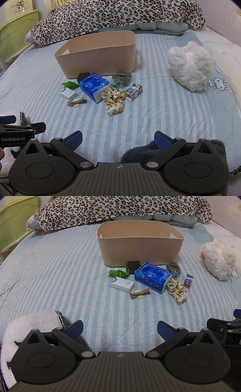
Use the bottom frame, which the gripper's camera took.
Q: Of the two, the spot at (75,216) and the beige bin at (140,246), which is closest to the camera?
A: beige bin at (140,246)
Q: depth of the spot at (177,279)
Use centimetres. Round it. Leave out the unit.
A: 31
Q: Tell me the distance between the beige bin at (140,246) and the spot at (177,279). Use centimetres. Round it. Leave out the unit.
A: 15
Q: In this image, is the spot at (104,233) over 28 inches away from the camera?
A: No
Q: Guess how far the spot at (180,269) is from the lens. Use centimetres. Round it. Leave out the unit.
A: 36
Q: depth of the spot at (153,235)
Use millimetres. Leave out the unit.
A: 455
